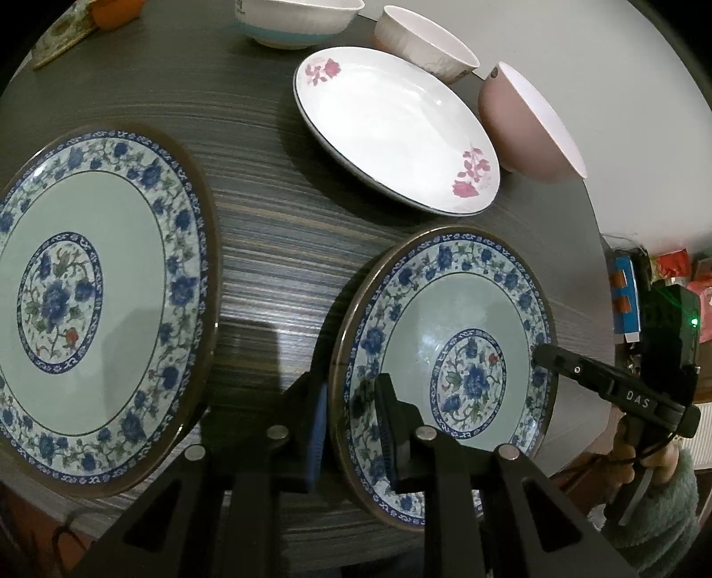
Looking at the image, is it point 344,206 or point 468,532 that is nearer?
point 468,532

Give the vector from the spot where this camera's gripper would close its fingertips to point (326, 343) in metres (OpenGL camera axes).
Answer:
(-0.012, 0.017, -0.009)

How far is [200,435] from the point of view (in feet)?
0.352

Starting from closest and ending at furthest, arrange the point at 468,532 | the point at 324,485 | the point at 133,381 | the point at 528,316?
the point at 468,532 < the point at 133,381 < the point at 324,485 < the point at 528,316

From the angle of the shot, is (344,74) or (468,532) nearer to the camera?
(468,532)

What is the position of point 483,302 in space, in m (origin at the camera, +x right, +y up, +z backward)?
(0.090, 0.004, -0.175)

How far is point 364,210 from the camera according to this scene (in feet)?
0.530

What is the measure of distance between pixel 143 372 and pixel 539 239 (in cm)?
35.5

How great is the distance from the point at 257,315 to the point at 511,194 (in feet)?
0.887

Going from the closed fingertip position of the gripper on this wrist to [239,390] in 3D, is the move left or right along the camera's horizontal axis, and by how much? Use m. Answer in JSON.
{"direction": "left", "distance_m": 0.053}

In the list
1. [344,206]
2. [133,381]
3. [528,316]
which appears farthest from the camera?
[528,316]

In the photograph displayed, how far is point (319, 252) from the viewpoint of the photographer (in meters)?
0.146

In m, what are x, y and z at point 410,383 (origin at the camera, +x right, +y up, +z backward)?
(0.032, -0.042, -0.146)

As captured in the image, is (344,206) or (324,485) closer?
(324,485)

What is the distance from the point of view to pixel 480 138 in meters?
0.188

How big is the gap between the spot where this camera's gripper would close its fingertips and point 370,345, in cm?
1.9

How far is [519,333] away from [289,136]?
21.7 centimetres

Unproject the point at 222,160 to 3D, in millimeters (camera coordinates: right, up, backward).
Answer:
(-75, 86, -131)

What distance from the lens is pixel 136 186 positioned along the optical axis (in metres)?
0.101

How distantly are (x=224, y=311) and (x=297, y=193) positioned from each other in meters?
0.078

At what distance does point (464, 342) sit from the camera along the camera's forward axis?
167mm

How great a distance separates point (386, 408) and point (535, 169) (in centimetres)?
24.7

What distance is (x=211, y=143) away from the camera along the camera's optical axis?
0.130 m

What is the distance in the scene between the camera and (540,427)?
0.548 feet

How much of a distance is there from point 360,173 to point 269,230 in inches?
2.18

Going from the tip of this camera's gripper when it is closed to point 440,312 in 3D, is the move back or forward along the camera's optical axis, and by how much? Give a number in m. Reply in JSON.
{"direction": "forward", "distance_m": 0.029}

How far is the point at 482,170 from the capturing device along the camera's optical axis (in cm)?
18.7
